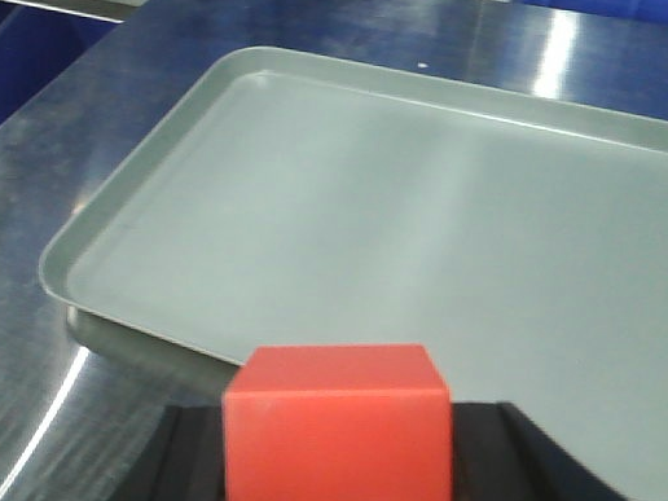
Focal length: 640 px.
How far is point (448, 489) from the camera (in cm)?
9.4
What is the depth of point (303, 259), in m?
0.340
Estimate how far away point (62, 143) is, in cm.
41.3
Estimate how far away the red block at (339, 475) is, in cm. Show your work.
Physical size ≈ 3.3 cm
Edge pixels: (226, 477), (453, 474)
Size in the image = √((453 − 226)² + (477 − 474)²) = 227 px
Distance = focal length × physical size / size in the image = 640 × 3.3 / 227 = 9.3 cm
